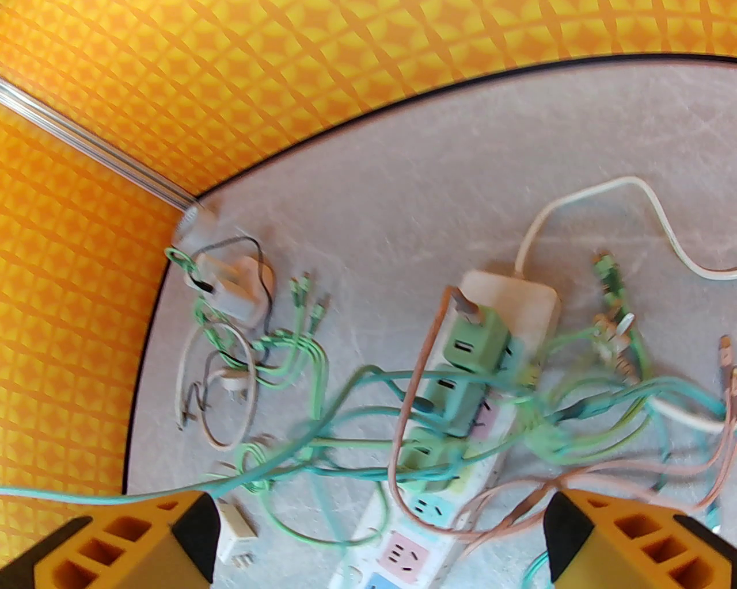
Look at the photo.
How far back from the lens is point (263, 284)? (Unit: cm) Digits only. 47.5
how much farther is point (212, 376) compared to point (481, 346)
(Unit: cm) Digits only. 25.4
Not the pixel distance, the real one: how far is point (497, 494) from point (481, 346)? (Unit: cm) Digits only. 12.0
depth check: point (553, 542) vs point (302, 266), which is farther point (302, 266)
For this image, determine the depth of point (497, 494). (Unit: cm) Digits only. 25.5
Could you work out the distance between point (437, 438) and point (263, 284)? (Unit: cm) Digits only. 32.1
I need the actual distance from point (553, 542) to point (212, 376), not the on-screen one. (Unit: cm) Digits only. 48.5
Say whether point (437, 438) is located less than 50 centimeters from the camera that shot this. Answer yes or no. Yes
